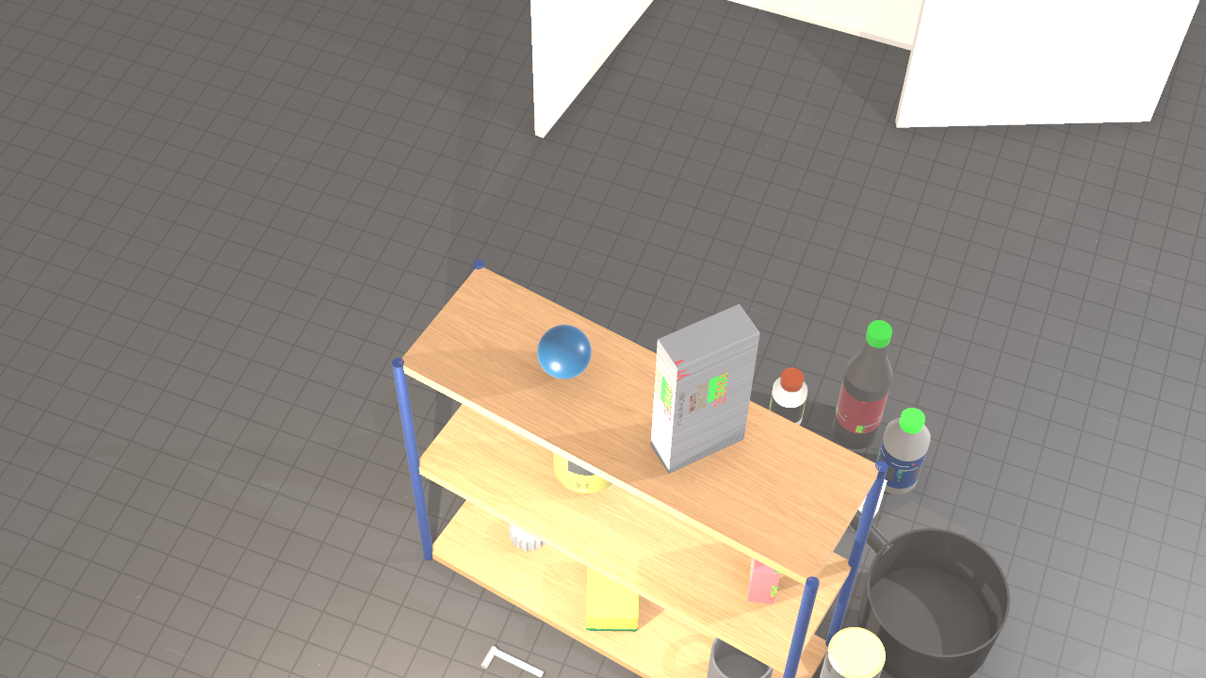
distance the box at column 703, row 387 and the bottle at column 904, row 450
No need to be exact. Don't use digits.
Fifty-nine centimetres
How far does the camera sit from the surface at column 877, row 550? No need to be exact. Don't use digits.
Two hundred four centimetres
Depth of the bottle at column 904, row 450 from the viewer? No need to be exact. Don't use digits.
Two hundred eleven centimetres
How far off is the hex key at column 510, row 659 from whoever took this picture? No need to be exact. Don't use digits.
Two hundred four centimetres
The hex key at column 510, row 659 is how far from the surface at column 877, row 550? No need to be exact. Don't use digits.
Forty-seven centimetres
